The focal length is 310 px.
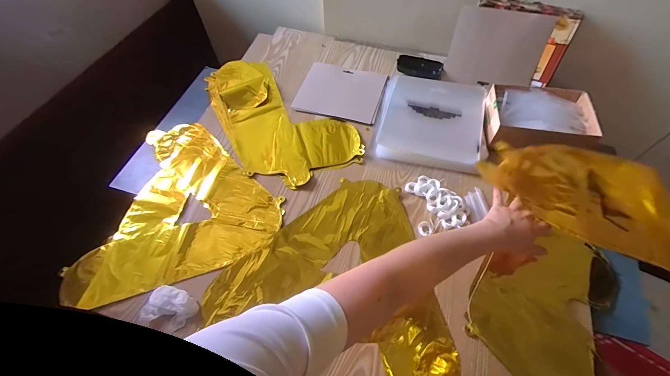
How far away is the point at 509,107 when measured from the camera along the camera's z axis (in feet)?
2.048

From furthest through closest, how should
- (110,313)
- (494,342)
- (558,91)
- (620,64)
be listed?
(620,64) → (558,91) → (110,313) → (494,342)

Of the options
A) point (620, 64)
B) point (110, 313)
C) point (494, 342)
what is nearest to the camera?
point (494, 342)

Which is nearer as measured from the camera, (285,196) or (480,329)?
(480,329)

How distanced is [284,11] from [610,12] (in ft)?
4.036

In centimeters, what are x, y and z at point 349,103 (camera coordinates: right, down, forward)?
(3.9, -22.5, 81.9)

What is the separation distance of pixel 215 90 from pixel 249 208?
359 mm

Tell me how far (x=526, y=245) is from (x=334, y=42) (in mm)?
699

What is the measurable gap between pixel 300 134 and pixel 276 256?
28.6 cm

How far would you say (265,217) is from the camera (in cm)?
59.1

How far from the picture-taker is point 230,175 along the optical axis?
0.645 m

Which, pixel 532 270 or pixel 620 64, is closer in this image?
pixel 532 270

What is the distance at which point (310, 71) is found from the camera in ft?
2.523

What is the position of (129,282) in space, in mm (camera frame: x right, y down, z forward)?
(-353, 161, 528)

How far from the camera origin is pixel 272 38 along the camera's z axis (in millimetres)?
874

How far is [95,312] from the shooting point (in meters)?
0.508

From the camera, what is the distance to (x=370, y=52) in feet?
2.784

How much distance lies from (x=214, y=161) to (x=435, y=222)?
1.549 feet

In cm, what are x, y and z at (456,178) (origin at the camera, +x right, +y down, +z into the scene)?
(24.4, -1.9, 61.7)

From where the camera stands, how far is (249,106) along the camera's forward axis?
2.451 feet

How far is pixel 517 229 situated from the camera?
0.476m

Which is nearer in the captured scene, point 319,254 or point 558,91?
point 319,254

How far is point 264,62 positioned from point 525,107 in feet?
2.100
